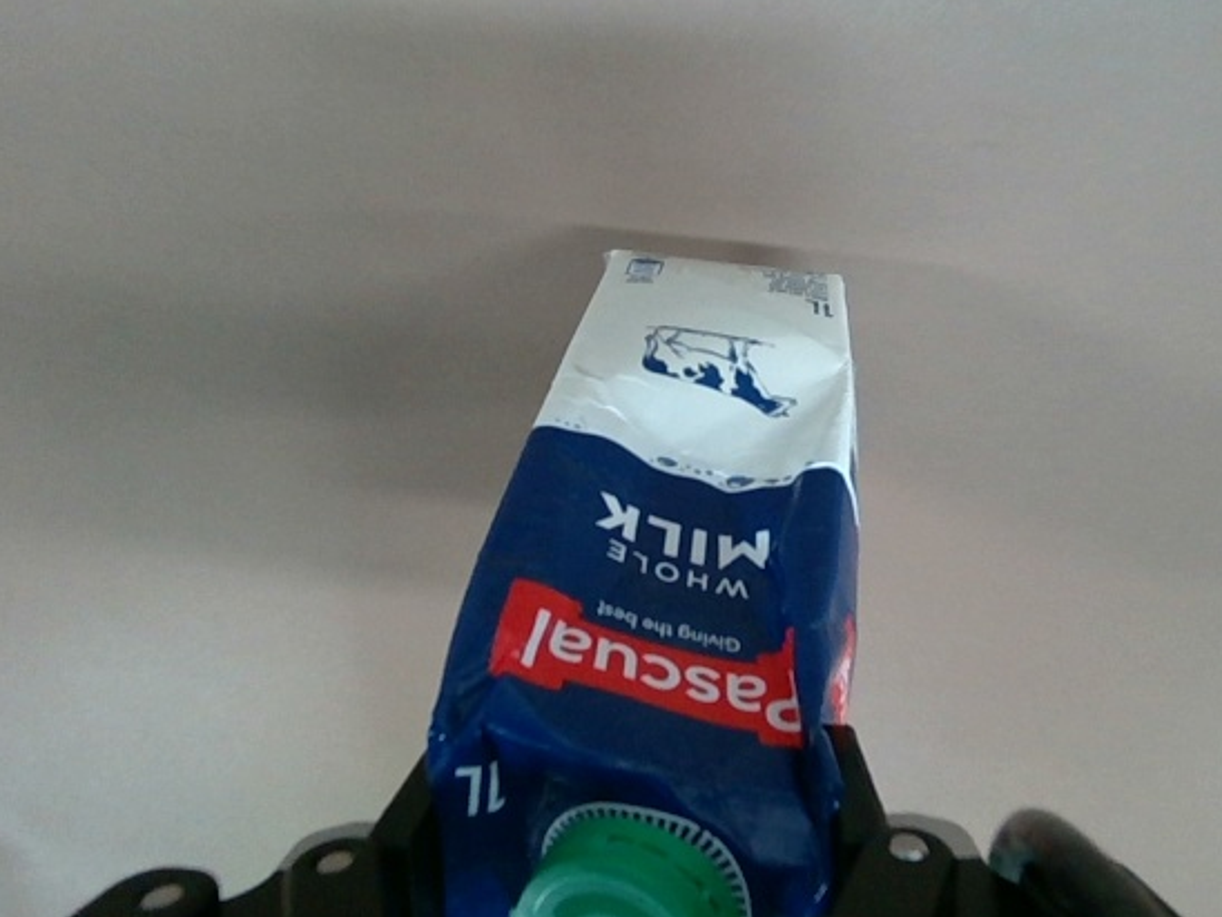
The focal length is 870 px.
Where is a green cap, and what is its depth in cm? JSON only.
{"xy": [629, 900], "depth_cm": 11.8}
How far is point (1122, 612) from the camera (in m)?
0.397
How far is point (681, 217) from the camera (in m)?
0.321
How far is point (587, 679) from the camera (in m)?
0.139
